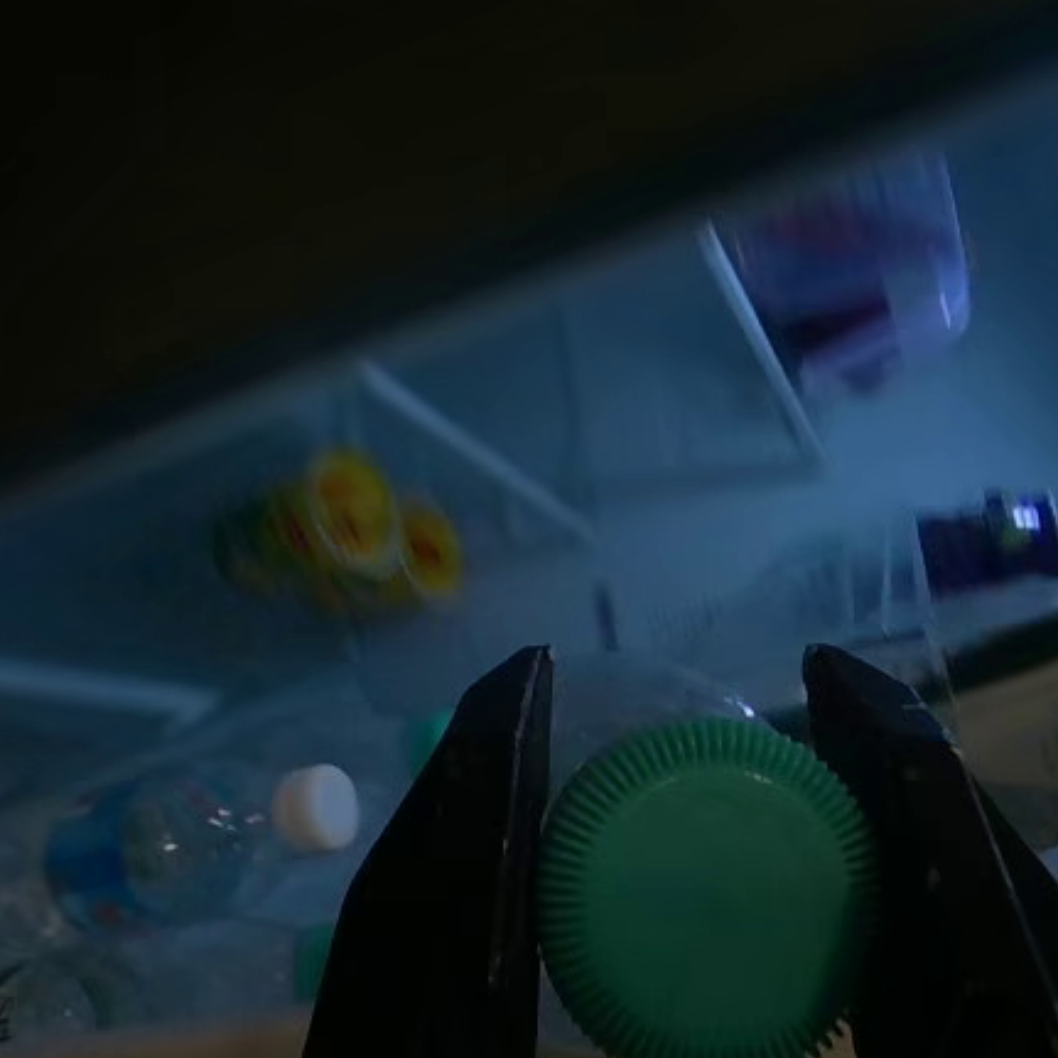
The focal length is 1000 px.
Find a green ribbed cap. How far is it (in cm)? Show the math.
Pixel: (708, 853)
Endpoints: (538, 905), (872, 905)
Size in pixels = 872 - 538 = 334 px
Physical size ~ 2.6 cm
Depth = focal length * physical size / size in pixels = 1000 * 2.6 / 334 = 7.8 cm
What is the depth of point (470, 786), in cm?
8.1
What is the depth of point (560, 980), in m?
0.080
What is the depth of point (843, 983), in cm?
7.5
